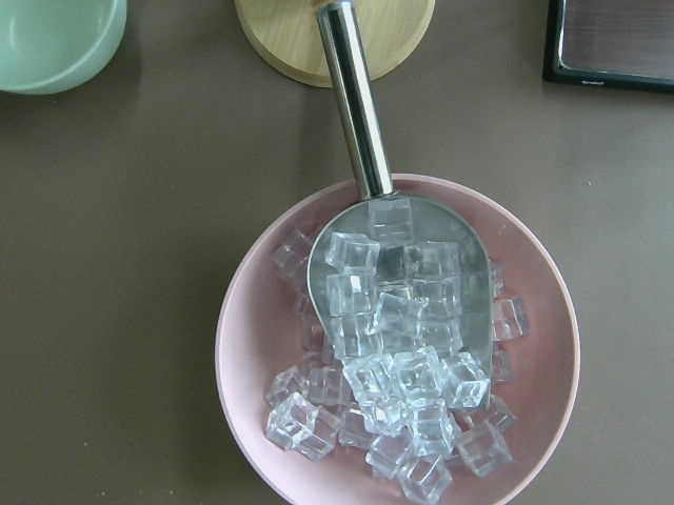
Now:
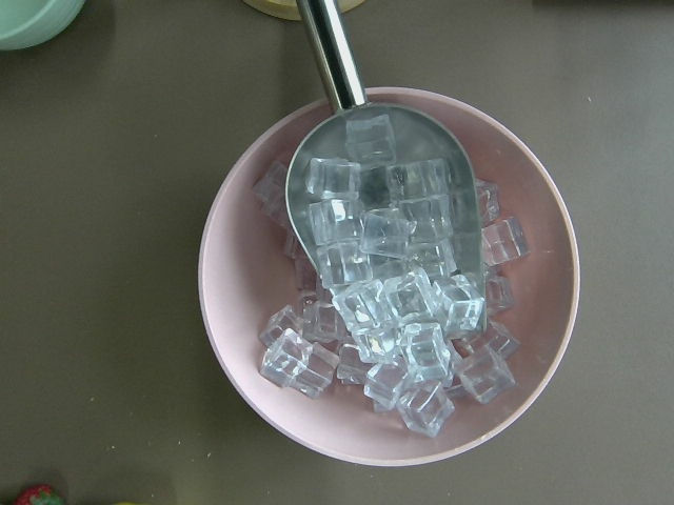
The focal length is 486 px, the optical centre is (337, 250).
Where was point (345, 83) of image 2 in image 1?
[376, 173]
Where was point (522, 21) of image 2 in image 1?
[532, 106]
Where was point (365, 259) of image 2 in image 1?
[378, 332]
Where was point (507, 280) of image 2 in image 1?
[506, 354]
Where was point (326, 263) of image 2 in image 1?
[340, 333]
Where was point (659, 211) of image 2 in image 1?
[649, 294]
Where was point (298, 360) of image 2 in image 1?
[303, 425]
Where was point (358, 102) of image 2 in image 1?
[386, 191]
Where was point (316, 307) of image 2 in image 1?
[324, 371]
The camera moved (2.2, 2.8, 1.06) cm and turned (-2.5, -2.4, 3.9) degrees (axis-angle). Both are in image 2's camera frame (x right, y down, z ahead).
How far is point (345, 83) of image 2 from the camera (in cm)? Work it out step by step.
Match in image 1: (376, 173)
Lens distortion: small
Without the rotation = (376, 173) rotated by (2.5, 2.4, -3.9) degrees = (391, 148)
Parallax in y = 148 - 83 = 65 px
Pixels from centre = 148 - 250 = -102 px
Depth = (focal length * move down - pixels from centre * move ahead) / parallax = (486 * 2.8 - (-102) * 1.06) / 65 = (1360.8 - (-108.12)) / 65 = 1468.92 / 65 = 22.6 cm
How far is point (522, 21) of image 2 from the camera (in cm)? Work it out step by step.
Match in image 1: (532, 106)
Lens distortion: small
Without the rotation = (532, 106) rotated by (2.5, 2.4, -3.9) degrees = (548, 66)
Parallax in y = 66 - 21 = 45 px
Pixels from centre = 66 - 250 = -184 px
Depth = (focal length * move down - pixels from centre * move ahead) / parallax = (486 * 2.8 - (-184) * 1.06) / 45 = (1360.8 - (-195.04)) / 45 = 1555.84 / 45 = 34.6 cm
